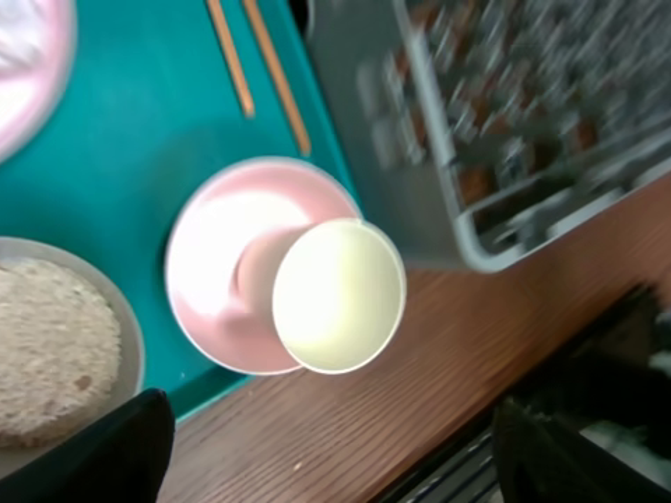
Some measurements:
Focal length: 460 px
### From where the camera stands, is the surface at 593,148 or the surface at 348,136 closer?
I'd say the surface at 348,136.

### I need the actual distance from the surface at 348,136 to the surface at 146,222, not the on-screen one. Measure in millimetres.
Somewhere around 137 mm.

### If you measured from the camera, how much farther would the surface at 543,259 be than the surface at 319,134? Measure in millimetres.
Estimated 119 mm.

